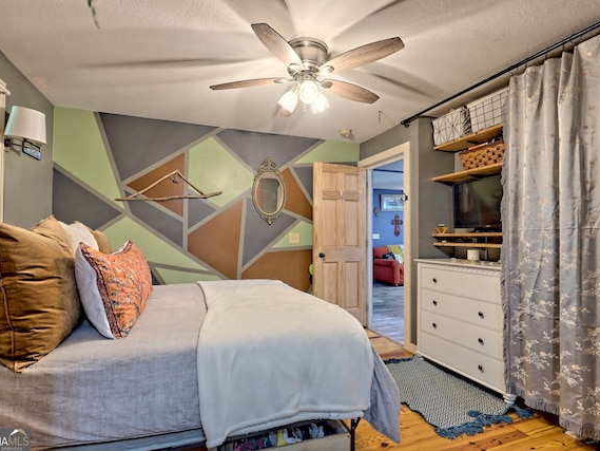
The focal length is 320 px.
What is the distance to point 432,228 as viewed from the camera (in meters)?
3.22

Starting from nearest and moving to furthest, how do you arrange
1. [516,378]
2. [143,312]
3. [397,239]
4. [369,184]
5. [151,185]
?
[143,312] → [516,378] → [151,185] → [369,184] → [397,239]

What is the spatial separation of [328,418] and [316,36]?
2.07 metres

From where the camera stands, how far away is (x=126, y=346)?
1.27 metres

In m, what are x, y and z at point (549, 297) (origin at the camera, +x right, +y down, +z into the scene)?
(1.54, 0.44, 1.96)

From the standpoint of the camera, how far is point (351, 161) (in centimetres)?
420

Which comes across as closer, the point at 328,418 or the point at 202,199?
the point at 328,418

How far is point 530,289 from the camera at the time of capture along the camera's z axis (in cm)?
205

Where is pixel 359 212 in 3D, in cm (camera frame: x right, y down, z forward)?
(74, -16, 401)

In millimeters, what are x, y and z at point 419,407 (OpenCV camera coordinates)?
(804, 1224, 2155)

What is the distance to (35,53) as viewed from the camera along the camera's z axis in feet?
7.01

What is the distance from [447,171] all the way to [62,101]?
3.74m

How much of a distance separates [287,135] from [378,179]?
12.7 feet

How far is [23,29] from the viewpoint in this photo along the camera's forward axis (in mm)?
1891

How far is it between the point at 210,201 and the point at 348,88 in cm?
207

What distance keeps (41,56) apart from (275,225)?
8.17 feet

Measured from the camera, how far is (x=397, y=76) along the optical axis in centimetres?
242

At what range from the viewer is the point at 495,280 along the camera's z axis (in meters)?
2.29

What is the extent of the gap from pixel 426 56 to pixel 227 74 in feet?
4.68

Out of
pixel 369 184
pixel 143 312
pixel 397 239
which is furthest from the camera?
pixel 397 239

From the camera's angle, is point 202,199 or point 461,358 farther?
point 202,199

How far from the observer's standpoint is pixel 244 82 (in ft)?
6.55
